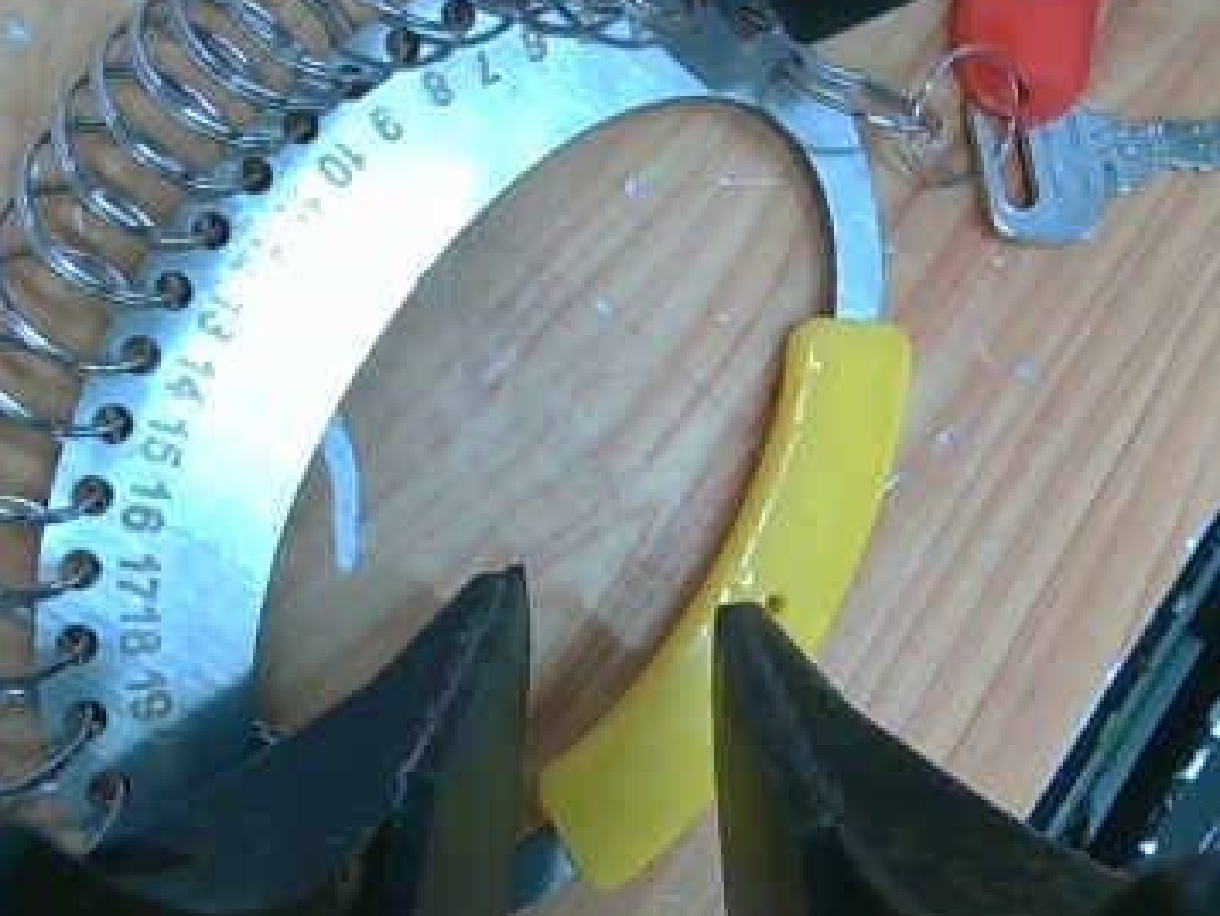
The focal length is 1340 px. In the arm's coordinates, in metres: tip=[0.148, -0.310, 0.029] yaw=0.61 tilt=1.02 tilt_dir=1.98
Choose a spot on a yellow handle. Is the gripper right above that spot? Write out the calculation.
Yellow handle: pixel (623, 787)
Going straight down, the gripper lands at: (566, 620)
Offset right in the picture ≈ 0.006 m
Offset up in the picture ≈ -0.020 m
Picture right, in the arm's axes = (cos(yaw), sin(yaw)) = (cos(0.61), sin(0.61)) = (0.820, 0.573)
Picture up, in the arm's axes = (-sin(yaw), cos(yaw)) = (-0.573, 0.820)
Move = offset right × picture right + offset up × picture up = 0.006 × (0.820, 0.573) + (-0.020) × (-0.573, 0.820) = (0.016, -0.013) m
Target = tip + move = (0.148, -0.310) + (0.016, -0.013) = (0.164, -0.323) m
Distance to move = √(0.016² + (-0.013)²) = 0.021 m
Lined up (within 0.02 m)? 0.021 ≥ 0.02, so no
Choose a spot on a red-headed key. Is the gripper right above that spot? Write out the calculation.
Red-headed key: pixel (1026, 8)
Going straight down, the gripper lands at: (566, 620)
Offset right in the picture ≈ 0.064 m
Offset up in the picture ≈ 0.088 m
Picture right, in the arm's axes = (cos(yaw), sin(yaw)) = (cos(0.61), sin(0.61)) = (0.820, 0.573)
Picture up, in the arm's axes = (-sin(yaw), cos(yaw)) = (-0.573, 0.820)
Move = offset right × picture right + offset up × picture up = 0.064 × (0.820, 0.573) + 0.088 × (-0.573, 0.820) = (0.002, 0.109) m
Target = tip + move = (0.148, -0.310) + (0.002, 0.109) = (0.150, -0.201) m
Distance to move = √(0.002² + 0.109²) = 0.109 m
Lined up (within 0.02 m)? 0.109 ≥ 0.02, so no
